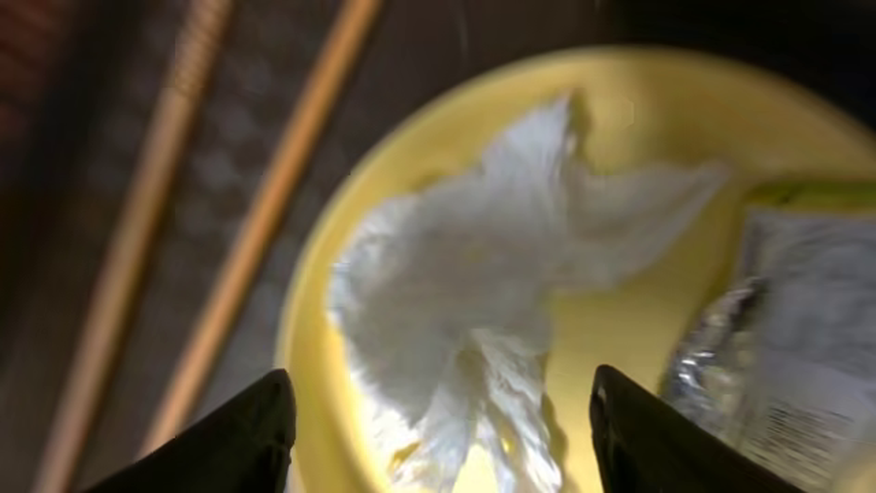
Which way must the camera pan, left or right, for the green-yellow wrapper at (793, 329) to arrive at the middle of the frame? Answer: Right
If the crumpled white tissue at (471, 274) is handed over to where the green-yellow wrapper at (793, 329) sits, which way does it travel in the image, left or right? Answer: Right
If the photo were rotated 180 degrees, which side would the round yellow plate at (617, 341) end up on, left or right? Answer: Left
